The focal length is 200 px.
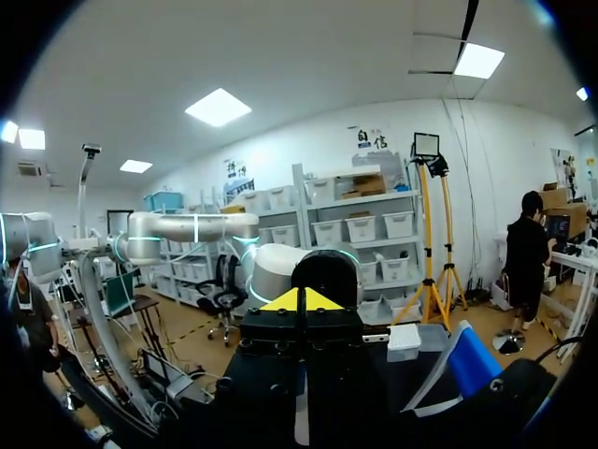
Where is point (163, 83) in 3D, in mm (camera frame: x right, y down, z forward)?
(-1343, -1290, 1190)

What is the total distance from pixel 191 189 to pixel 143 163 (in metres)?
1.173

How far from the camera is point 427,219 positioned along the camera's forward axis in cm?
143.9

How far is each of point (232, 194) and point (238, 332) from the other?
1.972m

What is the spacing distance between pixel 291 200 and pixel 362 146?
3.629 feet

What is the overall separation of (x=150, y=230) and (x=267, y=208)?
1.690m

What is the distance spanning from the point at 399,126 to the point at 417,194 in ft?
3.499

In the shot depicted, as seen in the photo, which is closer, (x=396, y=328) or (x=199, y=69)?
(x=396, y=328)

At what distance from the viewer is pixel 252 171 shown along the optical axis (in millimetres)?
2750

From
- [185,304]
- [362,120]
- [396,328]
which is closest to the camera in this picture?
[396,328]

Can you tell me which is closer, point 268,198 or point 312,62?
point 312,62

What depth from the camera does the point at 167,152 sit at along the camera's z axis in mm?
2658

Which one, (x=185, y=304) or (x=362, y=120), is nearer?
(x=362, y=120)

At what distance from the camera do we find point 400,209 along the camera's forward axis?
2.027m

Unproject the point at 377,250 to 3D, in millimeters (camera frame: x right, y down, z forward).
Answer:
(823, 350, 2041)

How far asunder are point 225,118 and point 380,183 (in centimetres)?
199.5

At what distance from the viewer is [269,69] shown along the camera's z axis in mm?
1454

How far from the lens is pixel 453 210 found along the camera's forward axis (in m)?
1.842

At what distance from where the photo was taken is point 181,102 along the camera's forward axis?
62.72 inches

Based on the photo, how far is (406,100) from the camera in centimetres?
199.3

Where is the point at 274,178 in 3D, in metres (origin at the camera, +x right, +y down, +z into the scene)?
(-0.390, -0.544, 2.623)

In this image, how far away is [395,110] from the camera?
2059mm

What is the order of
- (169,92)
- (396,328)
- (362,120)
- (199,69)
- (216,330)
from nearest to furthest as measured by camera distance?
(396,328) → (199,69) → (169,92) → (216,330) → (362,120)
